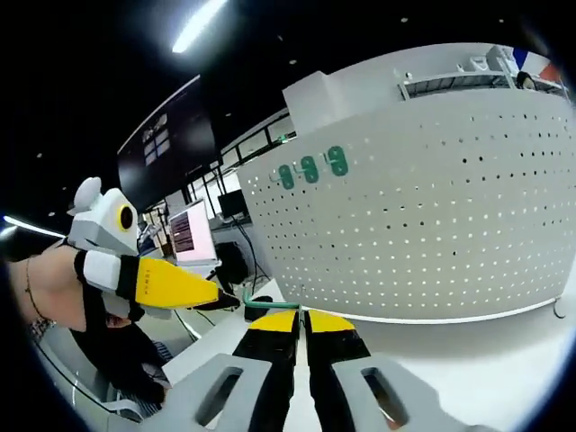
Query: how far away is the point at (332, 235) from the camera in this shot
[metres]
Result: around 0.32 m
Query: Distance from camera to the lit laptop screen at (191, 237) minus distance to the point at (420, 153): what is it? [metres]
Result: around 0.48 m
Query: Tell me how far into the scene the point at (329, 102) sits, measured from the camera. [metres]
Result: around 2.40 m
